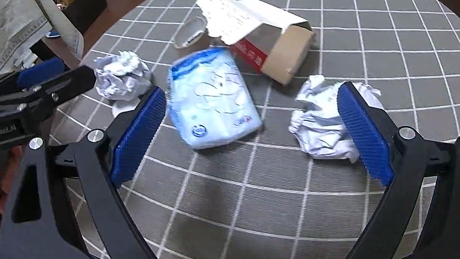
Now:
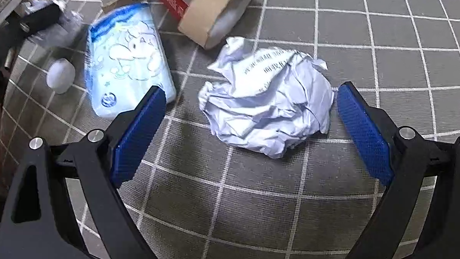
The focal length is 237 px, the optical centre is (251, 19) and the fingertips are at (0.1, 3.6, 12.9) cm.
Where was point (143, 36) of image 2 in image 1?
[228, 75]
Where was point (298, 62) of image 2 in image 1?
[365, 89]
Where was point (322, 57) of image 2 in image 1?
[375, 87]
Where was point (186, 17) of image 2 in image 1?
[269, 59]
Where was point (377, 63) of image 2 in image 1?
[413, 89]
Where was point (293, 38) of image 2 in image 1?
[348, 75]
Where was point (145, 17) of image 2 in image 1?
[228, 59]
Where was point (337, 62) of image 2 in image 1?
[383, 91]
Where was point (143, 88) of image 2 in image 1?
[233, 119]
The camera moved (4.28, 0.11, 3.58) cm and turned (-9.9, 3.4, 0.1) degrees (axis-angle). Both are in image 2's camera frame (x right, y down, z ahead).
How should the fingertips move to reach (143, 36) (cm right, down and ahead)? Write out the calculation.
In image 1: (228, 75)
Lens distortion: too large to triangulate
Depth ≈ 14.5 cm
Right of the camera ≈ -7.1 cm
Down from the camera ≈ 1.1 cm
Offset = (right, down, depth) − fingertips = (-7.1, 1.1, 14.5) − (0.1, 3.6, 12.9) = (-7.2, -2.5, 1.6) cm
Between the fingers? no
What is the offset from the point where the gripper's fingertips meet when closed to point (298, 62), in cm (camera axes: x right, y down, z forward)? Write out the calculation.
In image 1: (365, 89)
Lens distortion: too large to triangulate
Depth ≈ 11.1 cm
Right of the camera = (x − centre x) × depth ÷ focal length = (298 − 251) × 11.1 ÷ 237 = 2.2 cm
Down from the camera = (y − centre y) × depth ÷ focal length = (62 − 19) × 11.1 ÷ 237 = 2.0 cm
Offset = (right, down, depth) − fingertips = (2.2, 2.0, 11.1) − (0.1, 3.6, 12.9) = (2.1, -1.6, -1.8) cm
Between the fingers? no
